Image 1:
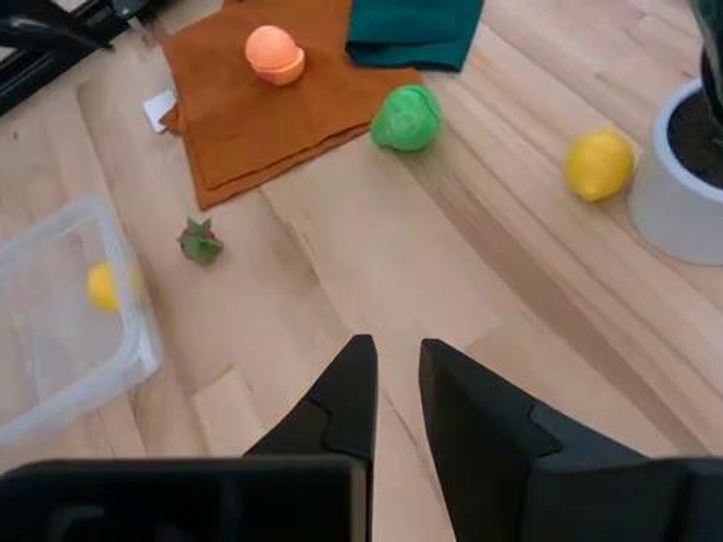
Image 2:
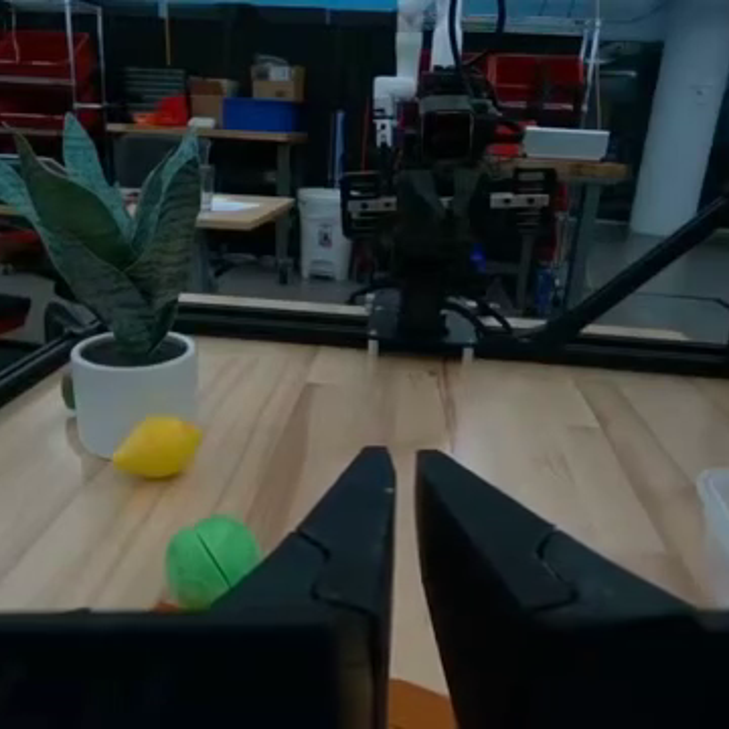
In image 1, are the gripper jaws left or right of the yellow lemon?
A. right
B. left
B
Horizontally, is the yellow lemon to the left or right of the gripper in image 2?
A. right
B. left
B
